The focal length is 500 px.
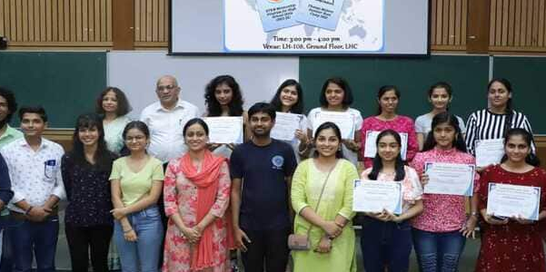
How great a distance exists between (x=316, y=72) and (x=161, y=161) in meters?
2.93

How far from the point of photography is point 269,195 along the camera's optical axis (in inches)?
136

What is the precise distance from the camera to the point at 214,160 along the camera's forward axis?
140 inches

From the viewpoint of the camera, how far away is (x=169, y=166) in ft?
11.6

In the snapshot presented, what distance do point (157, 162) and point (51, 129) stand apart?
3537 millimetres

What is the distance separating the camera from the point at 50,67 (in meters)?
6.43

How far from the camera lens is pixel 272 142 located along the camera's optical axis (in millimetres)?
3550

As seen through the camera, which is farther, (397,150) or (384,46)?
(384,46)

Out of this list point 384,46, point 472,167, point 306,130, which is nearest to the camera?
point 472,167

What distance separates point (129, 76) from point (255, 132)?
3.38m

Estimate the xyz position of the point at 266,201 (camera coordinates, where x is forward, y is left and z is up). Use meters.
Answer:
(3.46, 0.04, -0.45)

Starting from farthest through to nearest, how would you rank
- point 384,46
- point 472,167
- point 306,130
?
point 384,46, point 306,130, point 472,167

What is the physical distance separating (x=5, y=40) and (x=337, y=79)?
465 cm

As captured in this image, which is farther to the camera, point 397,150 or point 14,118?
point 14,118

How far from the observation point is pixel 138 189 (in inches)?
140

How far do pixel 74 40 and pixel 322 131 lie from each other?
172 inches

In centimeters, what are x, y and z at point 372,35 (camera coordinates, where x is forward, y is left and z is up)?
(606, -121, 122)

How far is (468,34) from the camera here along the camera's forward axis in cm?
621

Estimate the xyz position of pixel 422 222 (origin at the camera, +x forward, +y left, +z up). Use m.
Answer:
(3.36, -1.00, -0.58)

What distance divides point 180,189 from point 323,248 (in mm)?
1061

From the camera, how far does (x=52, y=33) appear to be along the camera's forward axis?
21.1 feet

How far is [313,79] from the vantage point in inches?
245

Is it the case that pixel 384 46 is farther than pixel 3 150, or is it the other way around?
pixel 384 46
